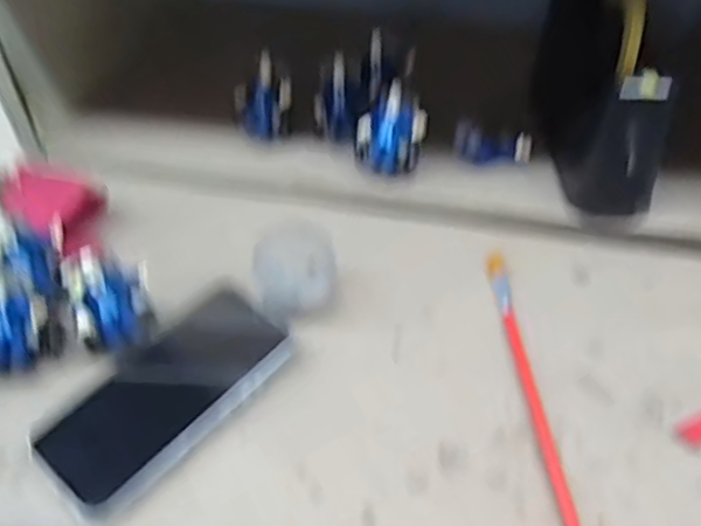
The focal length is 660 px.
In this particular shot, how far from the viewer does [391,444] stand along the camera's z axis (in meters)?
0.394

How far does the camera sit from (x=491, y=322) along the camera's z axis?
44.9 centimetres

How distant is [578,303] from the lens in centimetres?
45.7

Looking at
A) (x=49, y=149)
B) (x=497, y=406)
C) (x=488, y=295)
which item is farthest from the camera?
(x=49, y=149)

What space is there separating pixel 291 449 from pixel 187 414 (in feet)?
0.218

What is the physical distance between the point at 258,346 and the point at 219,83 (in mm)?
493

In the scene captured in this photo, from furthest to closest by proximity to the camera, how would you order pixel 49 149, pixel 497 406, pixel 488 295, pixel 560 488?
pixel 49 149
pixel 488 295
pixel 497 406
pixel 560 488

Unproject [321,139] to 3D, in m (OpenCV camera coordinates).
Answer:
(-0.024, -0.104, 0.557)

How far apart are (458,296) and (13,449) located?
0.297m

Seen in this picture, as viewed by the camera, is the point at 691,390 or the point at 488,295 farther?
the point at 488,295

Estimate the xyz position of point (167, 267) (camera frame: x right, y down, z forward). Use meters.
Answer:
(-0.139, 0.003, 0.505)

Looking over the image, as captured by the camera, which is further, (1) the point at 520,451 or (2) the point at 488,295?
(2) the point at 488,295

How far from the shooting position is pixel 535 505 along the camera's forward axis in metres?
0.365

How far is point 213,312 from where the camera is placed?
0.439m

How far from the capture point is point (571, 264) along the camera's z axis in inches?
18.76

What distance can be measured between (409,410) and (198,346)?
0.141 metres

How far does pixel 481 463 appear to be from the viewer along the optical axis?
1.262 feet

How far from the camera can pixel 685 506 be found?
1.203 feet

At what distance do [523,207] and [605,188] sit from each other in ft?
0.200

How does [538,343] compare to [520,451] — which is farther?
[538,343]

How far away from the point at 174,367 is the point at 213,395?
32 mm

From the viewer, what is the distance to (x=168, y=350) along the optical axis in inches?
16.68

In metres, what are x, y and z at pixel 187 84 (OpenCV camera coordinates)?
(-0.200, -0.218, 0.814)
